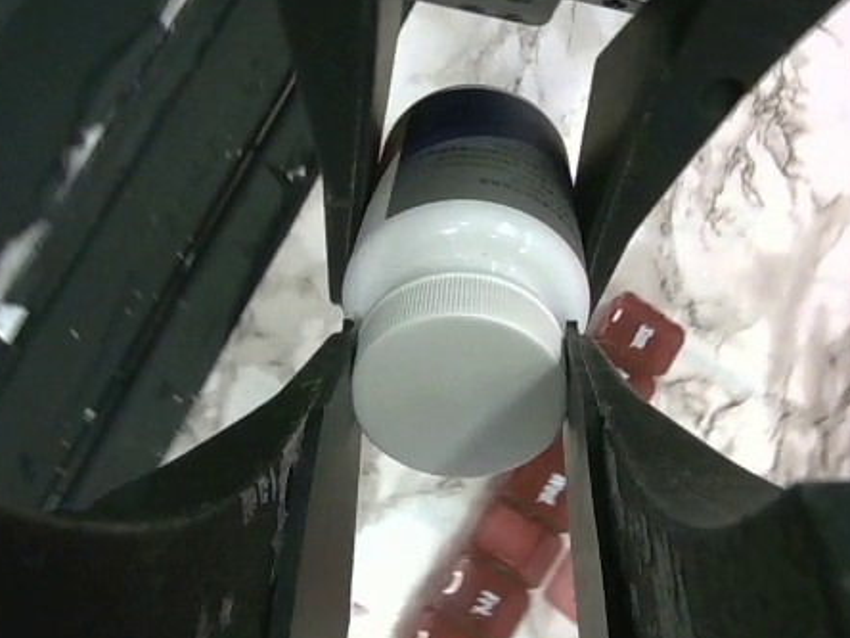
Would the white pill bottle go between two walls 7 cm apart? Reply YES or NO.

YES

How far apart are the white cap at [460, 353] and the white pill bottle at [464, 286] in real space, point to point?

Taking depth into account, the white cap at [460, 353] and the white pill bottle at [464, 286] are 1.2 cm apart.

